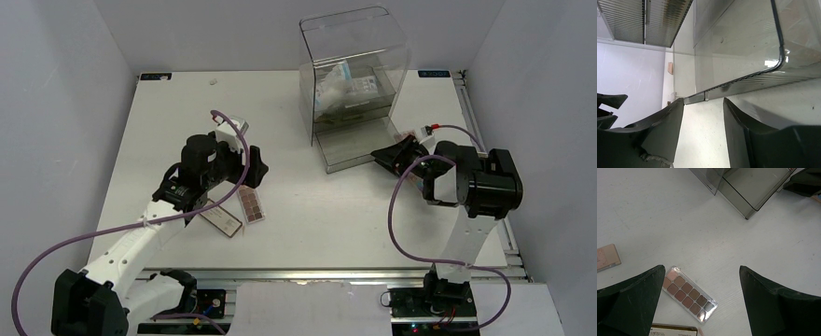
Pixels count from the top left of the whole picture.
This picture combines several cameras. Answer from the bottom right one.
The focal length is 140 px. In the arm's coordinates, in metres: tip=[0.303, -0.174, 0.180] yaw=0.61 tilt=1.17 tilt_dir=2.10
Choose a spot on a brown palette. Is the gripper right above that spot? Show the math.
Brown palette: pixel (688, 294)
Going straight down, the gripper lands at: (690, 280)
Error right in the image ≈ -0.004 m
Error up in the image ≈ -0.030 m
Image right, in the arm's axes = (cos(yaw), sin(yaw)) = (cos(0.61), sin(0.61)) = (0.820, 0.573)
Image up, in the arm's axes = (-sin(yaw), cos(yaw)) = (-0.573, 0.820)
Move = error right × image right + error up × image up = -0.004 × (0.820, 0.573) + (-0.030) × (-0.573, 0.820) = (0.014, -0.027) m
New position = tip + move = (0.303, -0.174) + (0.014, -0.027) = (0.317, -0.201) m
Length of the move = √(0.014² + (-0.027)²) = 0.030 m
Lined up (within 0.02 m)? 0.030 ≥ 0.02, so no
